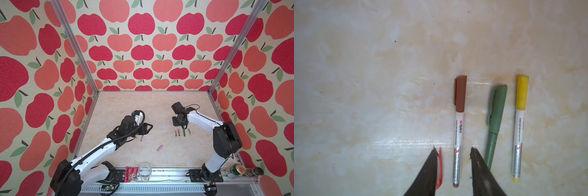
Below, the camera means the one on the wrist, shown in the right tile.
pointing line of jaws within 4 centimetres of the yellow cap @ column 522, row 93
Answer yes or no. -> no
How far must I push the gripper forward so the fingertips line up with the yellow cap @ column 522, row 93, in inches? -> Approx. 2.4 inches.
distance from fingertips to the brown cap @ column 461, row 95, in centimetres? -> Roughly 6.1 centimetres.
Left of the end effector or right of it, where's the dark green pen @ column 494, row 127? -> Easy: right.
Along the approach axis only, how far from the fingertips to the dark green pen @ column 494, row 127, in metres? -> 0.045 metres ahead.
